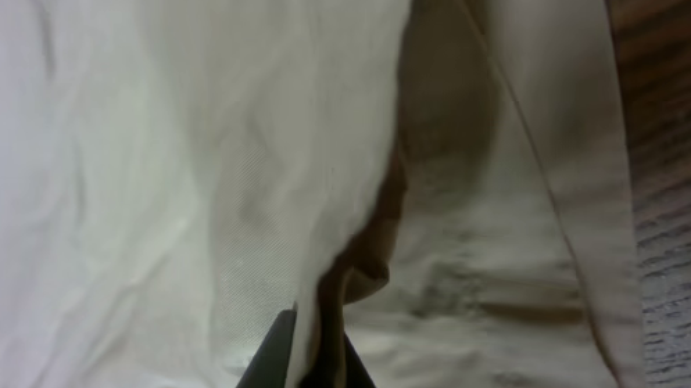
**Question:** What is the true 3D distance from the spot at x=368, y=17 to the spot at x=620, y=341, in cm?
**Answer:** ~10.3 cm

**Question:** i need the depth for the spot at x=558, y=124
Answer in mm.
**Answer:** ~108 mm

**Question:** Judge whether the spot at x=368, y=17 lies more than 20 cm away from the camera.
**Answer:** no

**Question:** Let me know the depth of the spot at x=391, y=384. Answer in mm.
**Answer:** ~147 mm

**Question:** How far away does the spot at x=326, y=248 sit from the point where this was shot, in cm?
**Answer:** ~13.7 cm

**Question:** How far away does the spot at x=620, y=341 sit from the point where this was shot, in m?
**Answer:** ~0.119 m

